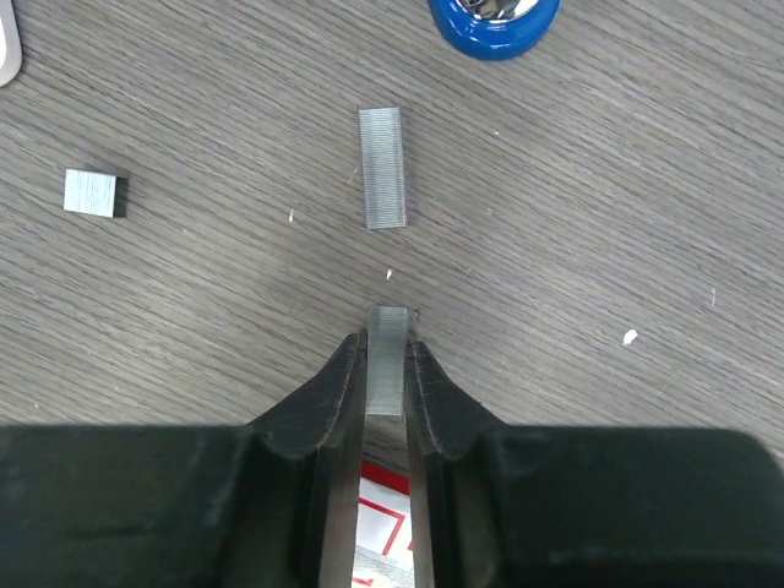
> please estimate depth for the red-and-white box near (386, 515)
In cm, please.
In this image, the depth of the red-and-white box near (386, 515) is roughly 14.7 cm.
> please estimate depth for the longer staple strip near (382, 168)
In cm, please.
In this image, the depth of the longer staple strip near (382, 168) is roughly 14.5 cm.
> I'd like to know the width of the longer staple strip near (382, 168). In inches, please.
The longer staple strip near (382, 168) is approximately 0.5 in in width.
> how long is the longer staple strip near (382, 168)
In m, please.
The maximum extent of the longer staple strip near (382, 168) is roughly 0.036 m.
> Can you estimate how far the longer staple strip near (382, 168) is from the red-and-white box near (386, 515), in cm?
Going straight from the red-and-white box near (386, 515) to the longer staple strip near (382, 168) covers 10.6 cm.
